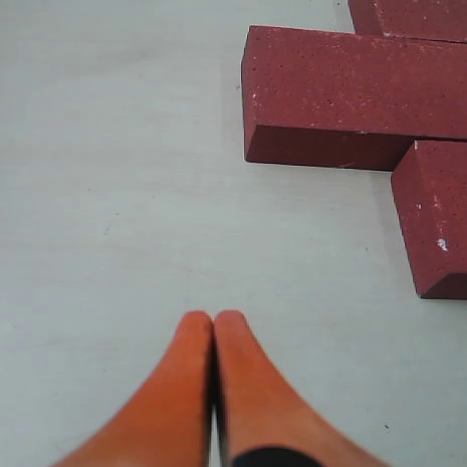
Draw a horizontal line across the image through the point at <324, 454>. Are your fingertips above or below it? above
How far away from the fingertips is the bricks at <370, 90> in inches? 14.3
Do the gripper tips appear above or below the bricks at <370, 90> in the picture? below
